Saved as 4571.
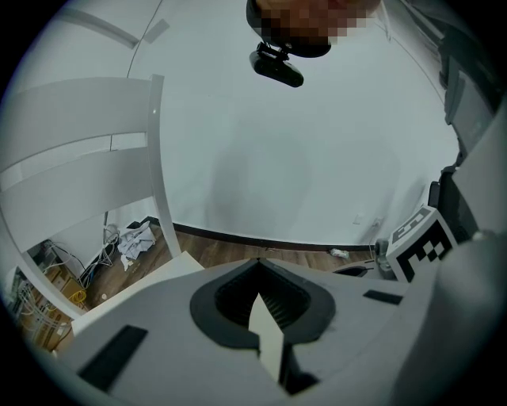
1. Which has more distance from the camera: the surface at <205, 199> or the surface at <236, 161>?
the surface at <205, 199>
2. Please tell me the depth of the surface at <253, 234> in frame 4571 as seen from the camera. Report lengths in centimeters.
84.4cm
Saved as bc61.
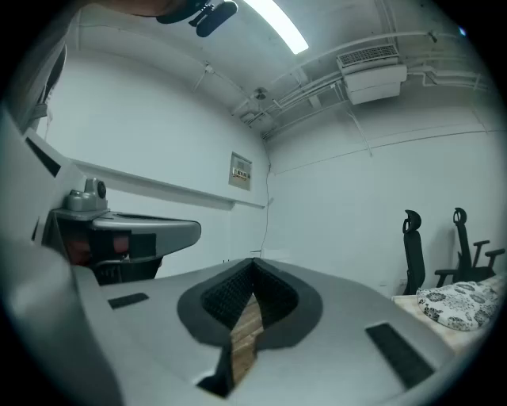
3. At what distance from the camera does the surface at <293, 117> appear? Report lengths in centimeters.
193.7cm
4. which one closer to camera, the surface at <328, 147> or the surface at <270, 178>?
the surface at <328, 147>
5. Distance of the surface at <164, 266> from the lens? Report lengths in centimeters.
100.8cm
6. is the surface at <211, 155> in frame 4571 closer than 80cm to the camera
yes
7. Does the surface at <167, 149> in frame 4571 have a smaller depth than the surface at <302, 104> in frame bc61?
yes
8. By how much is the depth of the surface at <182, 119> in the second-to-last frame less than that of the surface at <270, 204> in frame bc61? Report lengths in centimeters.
162.9cm
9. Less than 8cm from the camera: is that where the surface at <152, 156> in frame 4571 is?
no
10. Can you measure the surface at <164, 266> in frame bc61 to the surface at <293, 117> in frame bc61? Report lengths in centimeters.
301.3cm
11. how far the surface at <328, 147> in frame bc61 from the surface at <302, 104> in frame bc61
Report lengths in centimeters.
95.5cm
